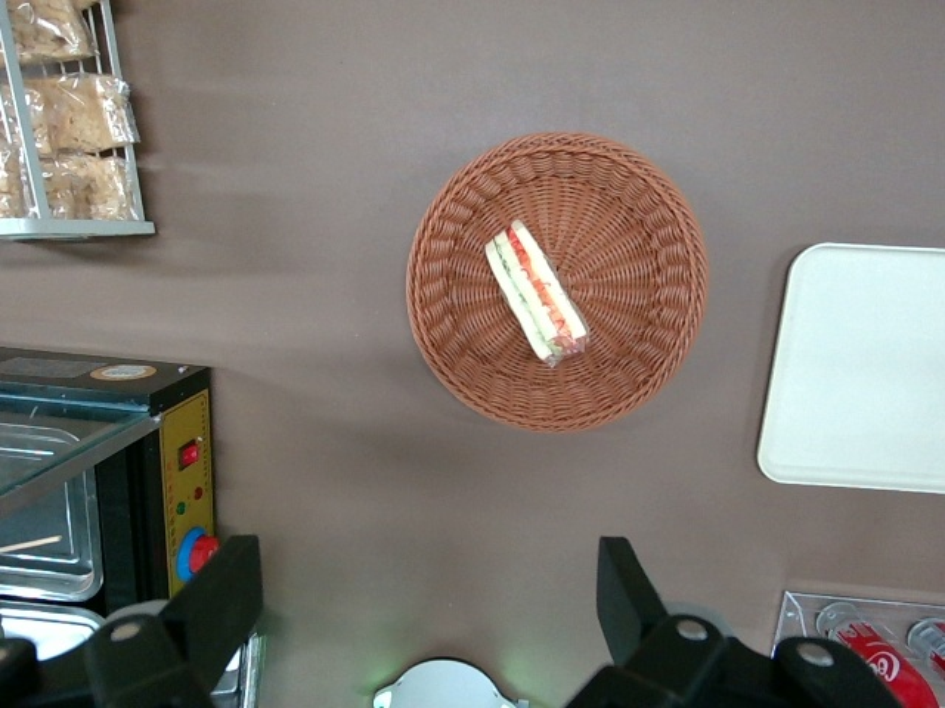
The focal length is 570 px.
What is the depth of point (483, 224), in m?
0.594
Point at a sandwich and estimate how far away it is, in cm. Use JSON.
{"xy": [535, 292], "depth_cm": 52.4}
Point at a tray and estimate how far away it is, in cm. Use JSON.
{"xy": [873, 369], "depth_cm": 61.2}
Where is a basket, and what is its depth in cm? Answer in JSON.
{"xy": [637, 252], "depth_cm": 59.0}
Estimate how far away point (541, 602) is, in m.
0.706
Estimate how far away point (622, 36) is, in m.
0.557
